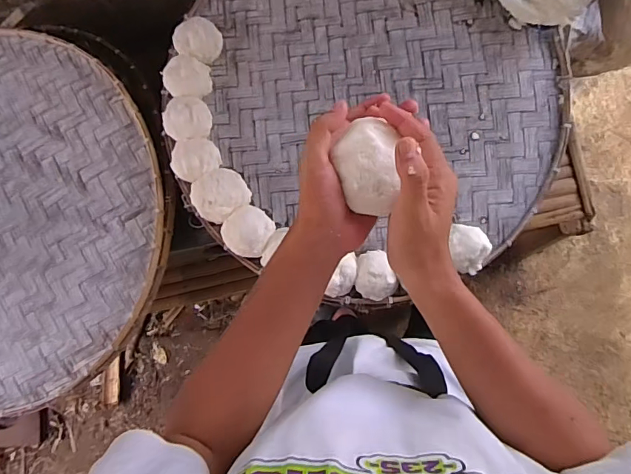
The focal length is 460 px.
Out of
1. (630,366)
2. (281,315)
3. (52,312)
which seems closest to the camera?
(281,315)

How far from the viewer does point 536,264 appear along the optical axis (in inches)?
54.62

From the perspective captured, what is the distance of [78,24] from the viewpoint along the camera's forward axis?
3.267 feet

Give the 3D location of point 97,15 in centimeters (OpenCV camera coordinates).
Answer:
(-47.0, -47.7, 99.2)

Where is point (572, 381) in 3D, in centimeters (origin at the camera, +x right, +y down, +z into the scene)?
(75.5, 42.3, 135.0)

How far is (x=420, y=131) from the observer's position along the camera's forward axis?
38.8 cm

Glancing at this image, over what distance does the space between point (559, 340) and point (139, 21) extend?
55.94 inches

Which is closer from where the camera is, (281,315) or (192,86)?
(281,315)

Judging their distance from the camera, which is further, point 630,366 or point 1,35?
point 630,366

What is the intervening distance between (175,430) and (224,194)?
432mm

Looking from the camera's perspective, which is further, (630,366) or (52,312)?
(630,366)

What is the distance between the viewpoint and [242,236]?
75.3 centimetres

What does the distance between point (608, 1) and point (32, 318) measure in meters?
1.207

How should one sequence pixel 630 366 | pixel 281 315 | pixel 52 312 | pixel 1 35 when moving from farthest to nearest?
pixel 630 366
pixel 1 35
pixel 52 312
pixel 281 315

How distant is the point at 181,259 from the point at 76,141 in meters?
0.349

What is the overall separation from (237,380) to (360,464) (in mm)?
146

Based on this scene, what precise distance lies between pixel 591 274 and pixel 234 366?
131.6 centimetres

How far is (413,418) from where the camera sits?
0.385 metres

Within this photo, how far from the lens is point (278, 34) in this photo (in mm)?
857

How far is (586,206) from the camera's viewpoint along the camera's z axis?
100.6cm

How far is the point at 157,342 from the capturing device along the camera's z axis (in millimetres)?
1418

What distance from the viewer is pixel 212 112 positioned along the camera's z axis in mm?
840

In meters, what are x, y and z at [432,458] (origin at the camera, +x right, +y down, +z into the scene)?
(0.083, 0.157, 0.326)
